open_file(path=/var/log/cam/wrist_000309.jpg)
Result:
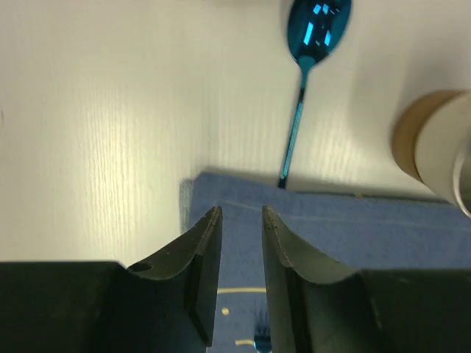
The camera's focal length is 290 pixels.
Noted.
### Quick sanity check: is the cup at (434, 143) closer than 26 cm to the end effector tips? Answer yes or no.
yes

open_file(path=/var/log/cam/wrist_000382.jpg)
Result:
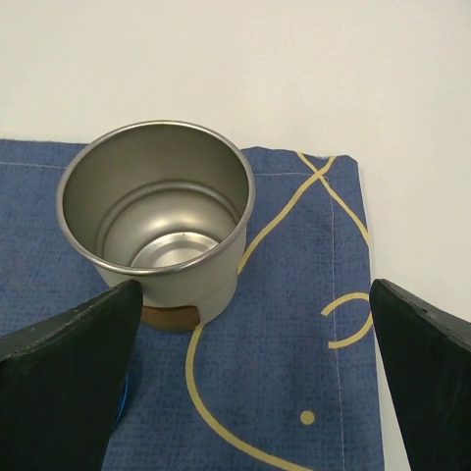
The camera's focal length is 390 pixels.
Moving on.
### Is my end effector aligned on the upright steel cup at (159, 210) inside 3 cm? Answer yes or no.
no

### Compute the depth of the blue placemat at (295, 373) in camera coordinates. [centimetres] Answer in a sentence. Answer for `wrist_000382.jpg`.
The distance between the lens and the blue placemat at (295, 373) is 19.8 cm.

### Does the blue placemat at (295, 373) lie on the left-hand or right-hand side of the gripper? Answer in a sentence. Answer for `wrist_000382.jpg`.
The blue placemat at (295, 373) is positioned to the gripper's right.

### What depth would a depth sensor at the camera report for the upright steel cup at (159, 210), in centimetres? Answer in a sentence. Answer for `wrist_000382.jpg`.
By my estimate, the upright steel cup at (159, 210) is 19.5 cm from the camera.

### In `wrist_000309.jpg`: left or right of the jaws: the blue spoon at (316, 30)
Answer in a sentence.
The side of the gripper that the blue spoon at (316, 30) is on is the right.

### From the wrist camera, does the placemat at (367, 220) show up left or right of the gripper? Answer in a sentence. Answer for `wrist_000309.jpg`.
With respect to the fingers, the placemat at (367, 220) is located on the right.

